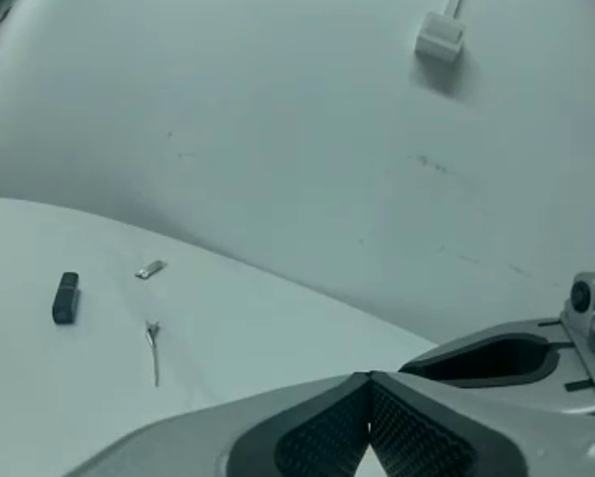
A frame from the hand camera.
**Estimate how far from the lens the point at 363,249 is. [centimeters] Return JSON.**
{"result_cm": 46.7}

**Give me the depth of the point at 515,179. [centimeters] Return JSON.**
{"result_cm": 36.7}

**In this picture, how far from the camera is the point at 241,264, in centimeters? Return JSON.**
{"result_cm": 52.2}

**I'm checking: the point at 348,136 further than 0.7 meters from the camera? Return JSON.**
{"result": false}

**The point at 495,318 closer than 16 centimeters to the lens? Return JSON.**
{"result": false}

